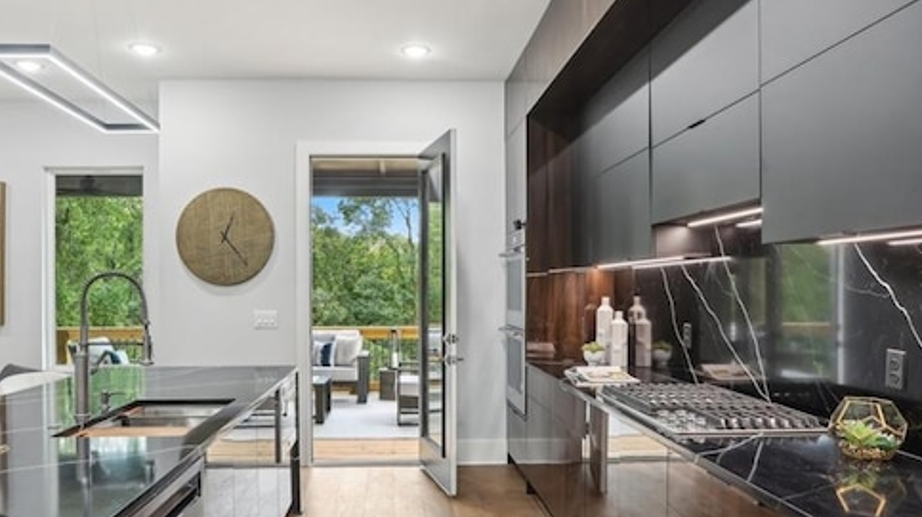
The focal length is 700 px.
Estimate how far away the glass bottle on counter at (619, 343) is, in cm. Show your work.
Opposite edges: (618, 310), (618, 367)
Actual size ≈ 28.8 cm
Apparent size = 367 - 310 = 57 px
Depth = focal length · actual size / apparent size = 700 · 28.8 / 57 = 353.7 cm
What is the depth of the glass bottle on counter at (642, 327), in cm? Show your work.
Opposite edges: (639, 295), (642, 368)
Actual size ≈ 38.2 cm
Apparent size = √((642 - 639)² + (368 - 295)²) = 73 px
Depth = focal length · actual size / apparent size = 700 · 38.2 / 73 = 366.3 cm
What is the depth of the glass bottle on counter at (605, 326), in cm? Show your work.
Opposite edges: (607, 296), (600, 347)
Actual size ≈ 28.2 cm
Apparent size = √((607 - 600)² + (347 - 296)²) = 51 px
Depth = focal length · actual size / apparent size = 700 · 28.2 / 51 = 387.1 cm
